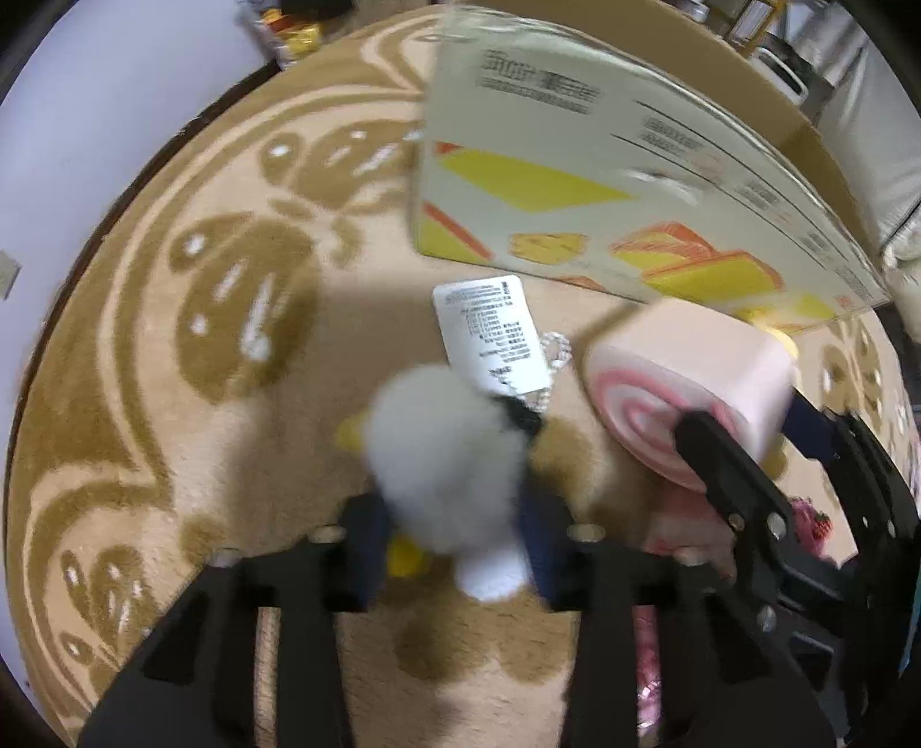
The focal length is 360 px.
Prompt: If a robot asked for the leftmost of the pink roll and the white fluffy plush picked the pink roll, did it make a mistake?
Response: yes

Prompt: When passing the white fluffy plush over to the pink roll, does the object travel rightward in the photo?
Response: yes

